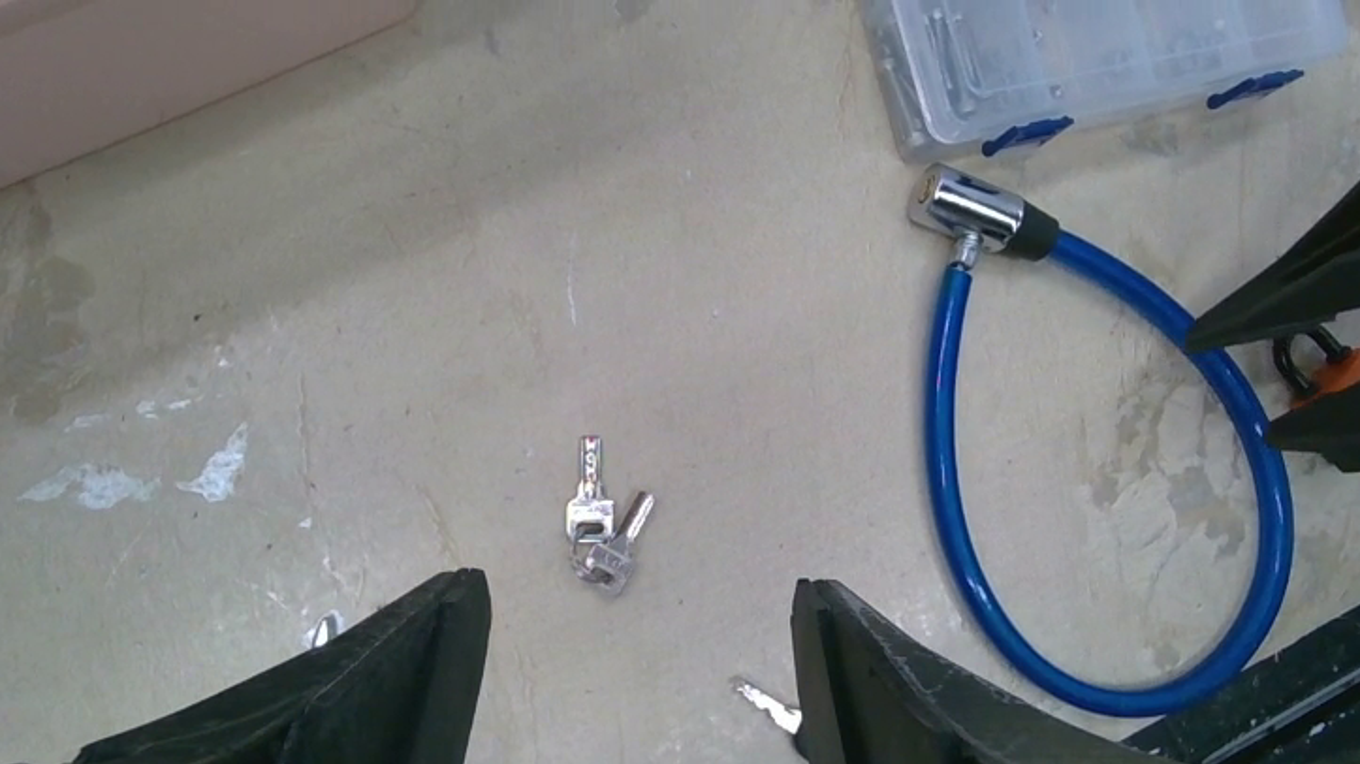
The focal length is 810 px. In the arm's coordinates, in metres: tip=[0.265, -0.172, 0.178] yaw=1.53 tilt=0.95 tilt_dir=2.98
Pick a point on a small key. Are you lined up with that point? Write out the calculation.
Small key: pixel (600, 559)
Where the gripper would land if lowered vertically: (579, 563)
Error right in the image ≈ 0.008 m
Error up in the image ≈ 0.001 m
Image right, in the arm's axes = (cos(yaw), sin(yaw)) = (cos(1.53), sin(1.53)) = (0.041, 0.999)
Image up, in the arm's axes = (-sin(yaw), cos(yaw)) = (-0.999, 0.041)
Move = error right * image right + error up * image up = 0.008 * (0.041, 0.999) + 0.001 * (-0.999, 0.041) = (-0.001, 0.008) m
Target = tip + move = (0.265, -0.172) + (-0.001, 0.008) = (0.264, -0.164) m
Length of the move = sqrt((-0.001)^2 + 0.008^2) = 0.008 m
Lined up (within 0.02 m)? 0.008 < 0.02, so yes
